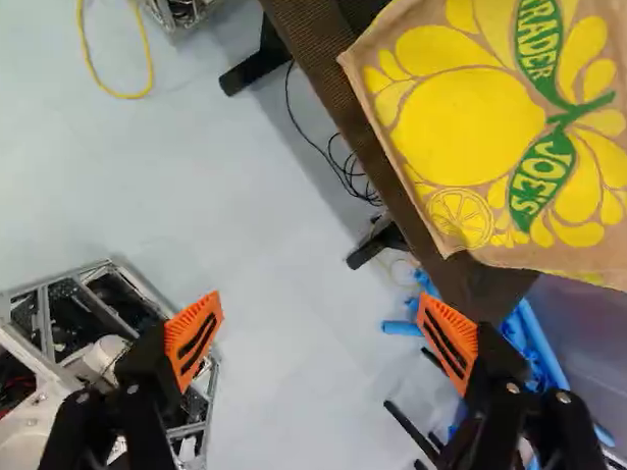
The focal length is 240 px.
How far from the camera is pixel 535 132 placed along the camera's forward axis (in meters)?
0.31

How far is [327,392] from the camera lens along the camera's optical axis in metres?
1.20

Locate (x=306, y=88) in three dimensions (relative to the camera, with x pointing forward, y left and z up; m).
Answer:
(1.053, 0.028, 0.611)

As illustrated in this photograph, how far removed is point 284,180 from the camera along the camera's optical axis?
3.478 ft

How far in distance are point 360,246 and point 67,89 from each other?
1.23 m

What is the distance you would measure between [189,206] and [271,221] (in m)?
0.32

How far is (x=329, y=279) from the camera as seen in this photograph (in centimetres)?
115.6

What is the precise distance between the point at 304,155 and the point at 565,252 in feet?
3.02

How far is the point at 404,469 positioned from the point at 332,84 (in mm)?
2034

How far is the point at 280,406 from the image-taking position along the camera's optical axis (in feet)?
3.73

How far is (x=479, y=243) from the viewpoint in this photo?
423 mm

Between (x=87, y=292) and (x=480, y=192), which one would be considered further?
(x=87, y=292)

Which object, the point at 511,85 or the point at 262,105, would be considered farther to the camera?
the point at 262,105

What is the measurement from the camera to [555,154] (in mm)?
307

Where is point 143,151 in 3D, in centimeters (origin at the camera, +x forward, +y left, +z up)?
(91.0, 61.3, 30.0)

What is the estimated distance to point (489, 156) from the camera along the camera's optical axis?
35.6 cm

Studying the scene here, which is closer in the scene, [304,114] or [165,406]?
[165,406]

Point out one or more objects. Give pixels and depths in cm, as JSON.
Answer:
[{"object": "bag", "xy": [465, 115], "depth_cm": 34.6}]
